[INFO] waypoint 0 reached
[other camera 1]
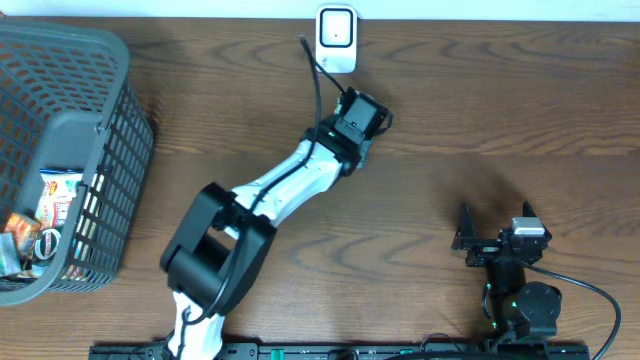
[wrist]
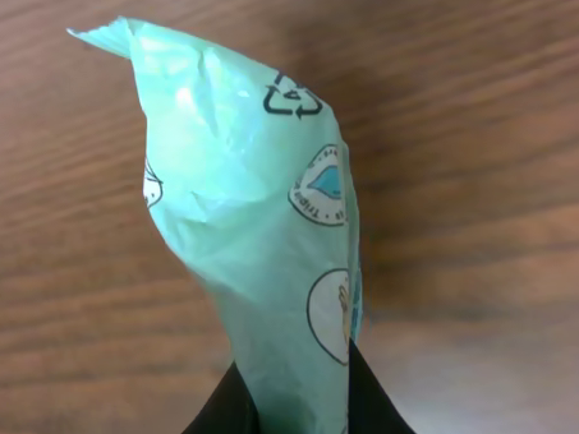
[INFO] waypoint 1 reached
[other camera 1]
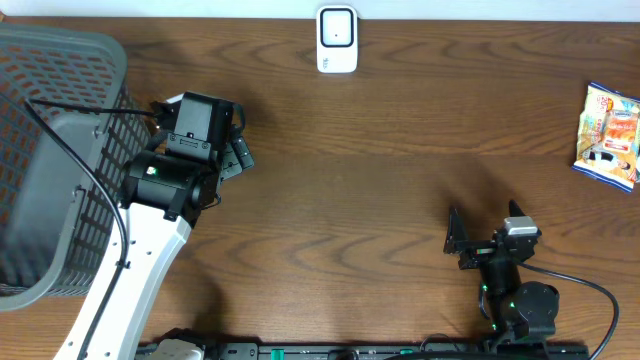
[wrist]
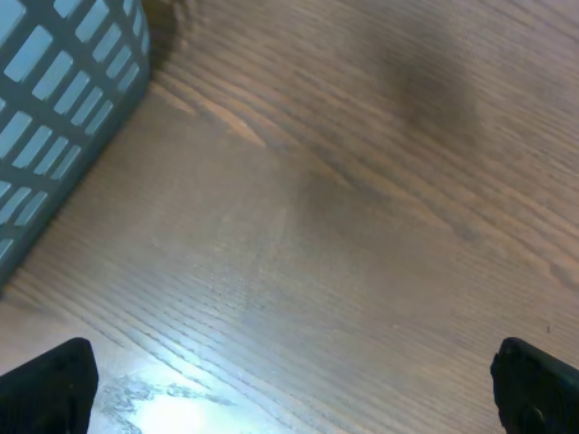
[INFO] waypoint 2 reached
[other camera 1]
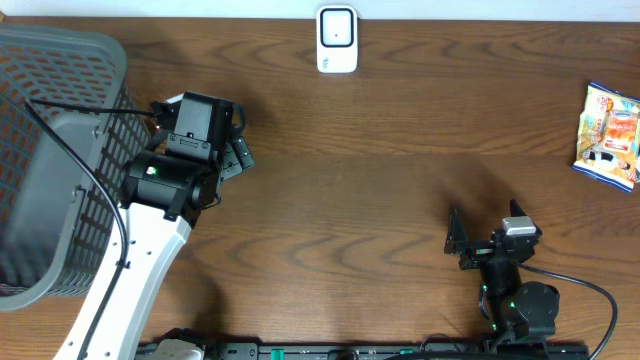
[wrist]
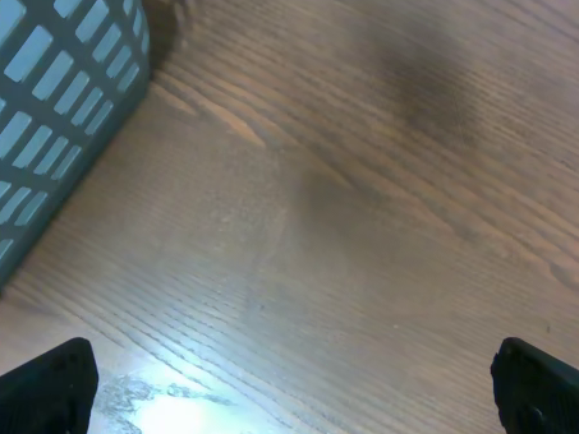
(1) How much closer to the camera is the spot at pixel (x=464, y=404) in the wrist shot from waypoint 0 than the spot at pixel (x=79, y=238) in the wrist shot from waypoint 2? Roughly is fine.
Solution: 18 centimetres
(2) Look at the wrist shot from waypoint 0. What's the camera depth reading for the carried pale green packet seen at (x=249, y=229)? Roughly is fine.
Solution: approximately 6 centimetres
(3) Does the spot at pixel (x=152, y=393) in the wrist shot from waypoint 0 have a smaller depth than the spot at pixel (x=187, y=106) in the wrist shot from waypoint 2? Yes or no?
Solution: yes
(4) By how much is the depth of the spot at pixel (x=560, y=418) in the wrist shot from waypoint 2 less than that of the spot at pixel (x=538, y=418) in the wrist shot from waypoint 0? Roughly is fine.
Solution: 6 centimetres
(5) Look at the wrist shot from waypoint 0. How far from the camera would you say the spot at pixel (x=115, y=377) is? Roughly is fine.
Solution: approximately 17 centimetres
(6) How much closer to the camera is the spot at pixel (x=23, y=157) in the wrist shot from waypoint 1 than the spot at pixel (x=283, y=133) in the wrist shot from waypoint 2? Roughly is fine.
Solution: 11 centimetres
